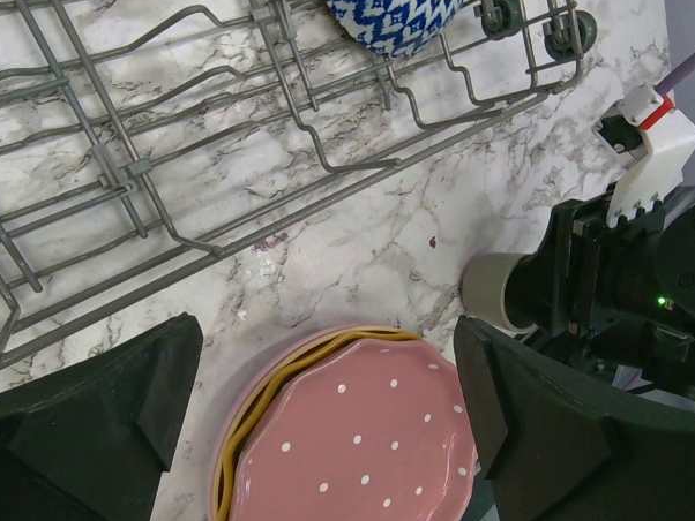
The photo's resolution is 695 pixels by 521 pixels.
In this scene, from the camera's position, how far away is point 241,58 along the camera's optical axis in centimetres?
27.9

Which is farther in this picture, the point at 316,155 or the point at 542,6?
the point at 542,6

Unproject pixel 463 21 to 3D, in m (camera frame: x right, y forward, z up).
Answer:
(0.096, 0.374, 0.197)

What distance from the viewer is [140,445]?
0.354ft

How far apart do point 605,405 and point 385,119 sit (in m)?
0.297

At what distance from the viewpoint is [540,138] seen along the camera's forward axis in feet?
1.462

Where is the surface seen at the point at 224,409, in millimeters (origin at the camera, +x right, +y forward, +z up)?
(-81, 294, -98)

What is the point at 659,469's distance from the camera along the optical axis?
0.055 meters

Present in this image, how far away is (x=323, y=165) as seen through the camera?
0.942ft

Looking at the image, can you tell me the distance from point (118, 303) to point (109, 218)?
0.294 ft

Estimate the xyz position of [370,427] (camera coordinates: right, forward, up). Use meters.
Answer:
(0.015, 0.301, -0.112)

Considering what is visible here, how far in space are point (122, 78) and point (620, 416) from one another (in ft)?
0.887

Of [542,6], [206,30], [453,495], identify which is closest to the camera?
[206,30]

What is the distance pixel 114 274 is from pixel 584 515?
0.249m

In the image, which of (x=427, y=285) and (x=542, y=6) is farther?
(x=542, y=6)

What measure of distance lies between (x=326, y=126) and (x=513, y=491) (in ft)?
0.865

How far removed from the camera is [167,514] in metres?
0.281

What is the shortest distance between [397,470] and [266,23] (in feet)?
1.021

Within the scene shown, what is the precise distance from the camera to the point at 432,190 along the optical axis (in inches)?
14.75

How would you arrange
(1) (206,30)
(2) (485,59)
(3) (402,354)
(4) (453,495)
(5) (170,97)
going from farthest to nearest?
1. (2) (485,59)
2. (4) (453,495)
3. (3) (402,354)
4. (1) (206,30)
5. (5) (170,97)

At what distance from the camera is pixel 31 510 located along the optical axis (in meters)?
0.071

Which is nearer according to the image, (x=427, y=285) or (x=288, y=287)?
(x=288, y=287)

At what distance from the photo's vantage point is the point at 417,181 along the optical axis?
365mm
